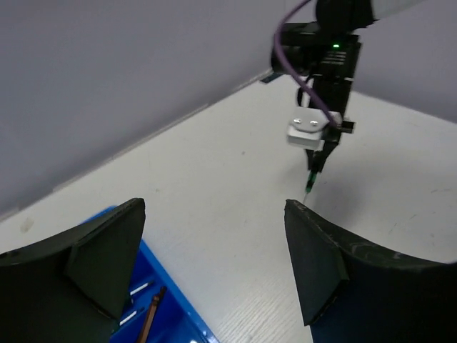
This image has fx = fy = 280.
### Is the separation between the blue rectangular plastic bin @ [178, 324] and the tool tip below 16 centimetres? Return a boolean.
false

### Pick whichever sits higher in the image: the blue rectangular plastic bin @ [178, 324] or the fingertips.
the fingertips

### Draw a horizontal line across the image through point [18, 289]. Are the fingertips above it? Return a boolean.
true

